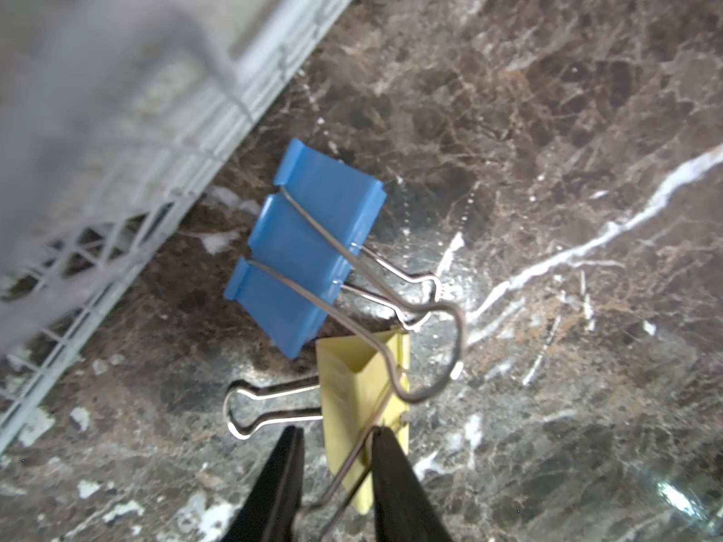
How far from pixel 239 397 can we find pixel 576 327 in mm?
137

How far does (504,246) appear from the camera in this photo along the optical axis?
115 mm

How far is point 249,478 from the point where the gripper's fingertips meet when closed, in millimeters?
54

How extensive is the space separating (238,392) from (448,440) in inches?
3.56

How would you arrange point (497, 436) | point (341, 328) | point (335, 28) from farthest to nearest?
point (497, 436) → point (341, 328) → point (335, 28)

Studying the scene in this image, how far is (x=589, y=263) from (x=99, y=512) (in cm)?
21.2

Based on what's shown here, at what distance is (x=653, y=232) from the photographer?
0.416 feet

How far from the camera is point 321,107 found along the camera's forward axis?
3.55 inches

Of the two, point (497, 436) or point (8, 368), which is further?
point (497, 436)

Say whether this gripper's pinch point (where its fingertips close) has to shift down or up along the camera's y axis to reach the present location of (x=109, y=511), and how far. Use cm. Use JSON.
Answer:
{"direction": "down", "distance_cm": 3.9}

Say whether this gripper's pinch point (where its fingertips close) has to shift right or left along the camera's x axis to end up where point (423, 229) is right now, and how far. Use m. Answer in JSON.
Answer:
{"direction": "right", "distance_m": 0.028}

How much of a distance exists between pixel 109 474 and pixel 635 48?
9.08 inches

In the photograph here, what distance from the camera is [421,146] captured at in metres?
0.099

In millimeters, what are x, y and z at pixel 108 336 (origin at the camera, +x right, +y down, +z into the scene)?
(-84, 20, 94)

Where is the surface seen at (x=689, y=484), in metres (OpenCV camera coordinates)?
(0.174, 0.107, 0.177)

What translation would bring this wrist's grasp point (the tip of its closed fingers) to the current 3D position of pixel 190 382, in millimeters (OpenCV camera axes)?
(-54, -13, 9)

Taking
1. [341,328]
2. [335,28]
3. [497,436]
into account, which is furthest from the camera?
[497,436]

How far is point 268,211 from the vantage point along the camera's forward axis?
8.9 centimetres

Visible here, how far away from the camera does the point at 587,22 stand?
0.100 m

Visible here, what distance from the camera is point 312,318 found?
0.082 metres

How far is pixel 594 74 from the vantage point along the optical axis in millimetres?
105

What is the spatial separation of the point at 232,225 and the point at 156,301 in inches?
1.36

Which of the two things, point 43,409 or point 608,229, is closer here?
point 43,409

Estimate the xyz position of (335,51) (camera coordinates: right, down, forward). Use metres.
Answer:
(-0.008, -0.060, 0.087)

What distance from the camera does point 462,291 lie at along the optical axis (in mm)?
116

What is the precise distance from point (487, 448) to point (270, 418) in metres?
0.097
